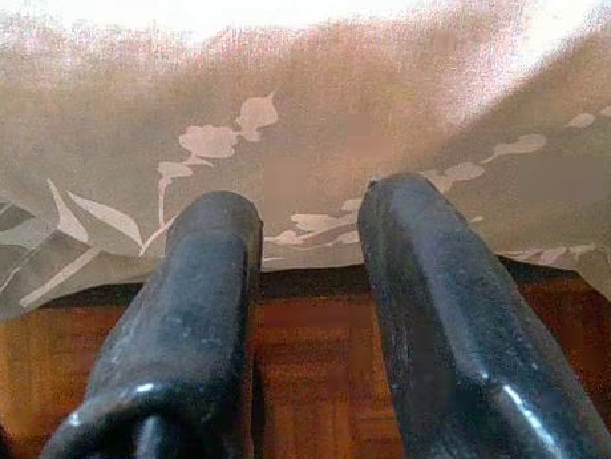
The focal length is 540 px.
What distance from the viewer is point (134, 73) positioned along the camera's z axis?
0.174m

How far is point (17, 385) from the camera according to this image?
0.844 metres

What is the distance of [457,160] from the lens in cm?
20.8

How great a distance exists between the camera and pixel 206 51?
16.9 centimetres

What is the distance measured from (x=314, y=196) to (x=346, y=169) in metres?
0.021

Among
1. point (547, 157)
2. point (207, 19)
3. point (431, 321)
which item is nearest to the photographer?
point (431, 321)

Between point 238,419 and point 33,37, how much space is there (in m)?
0.155

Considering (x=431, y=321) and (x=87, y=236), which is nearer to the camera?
(x=431, y=321)

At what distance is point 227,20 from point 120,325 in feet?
0.407

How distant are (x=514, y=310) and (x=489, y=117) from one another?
0.451 ft

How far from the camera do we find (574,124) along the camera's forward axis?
194 mm

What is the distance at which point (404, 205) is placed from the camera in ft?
0.271

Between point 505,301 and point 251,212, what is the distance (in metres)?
0.044

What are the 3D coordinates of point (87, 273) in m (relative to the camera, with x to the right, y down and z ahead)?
(-0.130, 0.026, 0.313)

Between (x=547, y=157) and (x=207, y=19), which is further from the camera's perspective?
(x=547, y=157)

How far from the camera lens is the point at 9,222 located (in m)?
0.271

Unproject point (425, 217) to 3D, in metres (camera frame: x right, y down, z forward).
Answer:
(0.017, -0.002, 0.078)

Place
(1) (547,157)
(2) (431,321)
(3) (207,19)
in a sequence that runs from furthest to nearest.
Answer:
(1) (547,157) > (3) (207,19) > (2) (431,321)

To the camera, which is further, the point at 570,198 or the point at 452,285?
the point at 570,198

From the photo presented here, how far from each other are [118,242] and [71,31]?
0.385 ft

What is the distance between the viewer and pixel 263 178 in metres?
0.213

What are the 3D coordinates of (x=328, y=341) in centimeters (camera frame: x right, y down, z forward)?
(3.7, 18.8, 87.7)

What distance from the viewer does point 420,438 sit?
0.065m
